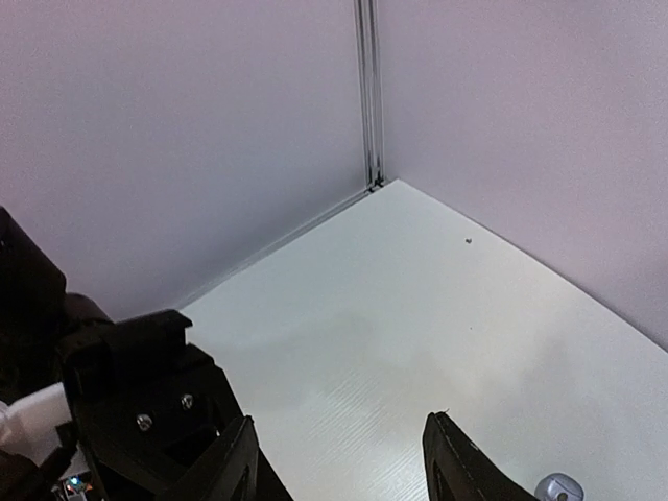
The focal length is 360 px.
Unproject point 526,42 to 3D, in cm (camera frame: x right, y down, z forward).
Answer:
(26.9, -29.2, 39.3)

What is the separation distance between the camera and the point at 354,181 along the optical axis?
816mm

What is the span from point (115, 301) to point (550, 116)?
76.8cm

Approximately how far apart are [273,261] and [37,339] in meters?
0.52

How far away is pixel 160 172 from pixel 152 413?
1.578 feet

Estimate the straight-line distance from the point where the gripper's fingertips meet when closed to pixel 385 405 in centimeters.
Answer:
38.3

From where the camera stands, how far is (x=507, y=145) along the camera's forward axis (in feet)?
1.71

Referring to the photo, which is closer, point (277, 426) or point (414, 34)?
point (277, 426)

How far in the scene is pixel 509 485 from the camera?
0.05 m

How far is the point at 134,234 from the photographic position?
1.704 ft

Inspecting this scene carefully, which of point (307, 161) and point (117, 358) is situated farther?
point (307, 161)

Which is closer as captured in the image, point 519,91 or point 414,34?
point 519,91

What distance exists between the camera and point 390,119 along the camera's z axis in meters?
0.71

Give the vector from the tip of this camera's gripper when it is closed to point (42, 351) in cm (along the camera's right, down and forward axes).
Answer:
(-15.5, 0.1, 4.4)

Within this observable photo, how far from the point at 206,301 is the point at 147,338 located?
0.50m

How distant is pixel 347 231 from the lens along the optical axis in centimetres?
69.1

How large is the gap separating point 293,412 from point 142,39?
0.55 metres

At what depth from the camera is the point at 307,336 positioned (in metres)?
0.53

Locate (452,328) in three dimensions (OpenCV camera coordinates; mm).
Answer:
(176, 119, 510)

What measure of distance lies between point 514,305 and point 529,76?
0.35 meters

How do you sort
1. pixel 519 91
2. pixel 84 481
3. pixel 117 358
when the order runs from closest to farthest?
pixel 117 358
pixel 84 481
pixel 519 91

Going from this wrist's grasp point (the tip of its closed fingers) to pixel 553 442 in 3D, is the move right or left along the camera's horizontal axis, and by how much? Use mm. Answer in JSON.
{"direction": "right", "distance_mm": 284}

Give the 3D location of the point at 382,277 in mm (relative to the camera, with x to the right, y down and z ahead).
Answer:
(79, 46, 597)

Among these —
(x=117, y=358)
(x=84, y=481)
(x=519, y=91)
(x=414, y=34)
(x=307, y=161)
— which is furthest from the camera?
(x=307, y=161)

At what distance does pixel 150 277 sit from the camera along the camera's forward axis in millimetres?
577

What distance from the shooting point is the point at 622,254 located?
0.42 m

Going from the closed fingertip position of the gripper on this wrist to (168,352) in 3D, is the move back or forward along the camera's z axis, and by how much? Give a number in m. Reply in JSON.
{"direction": "forward", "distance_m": 0.043}
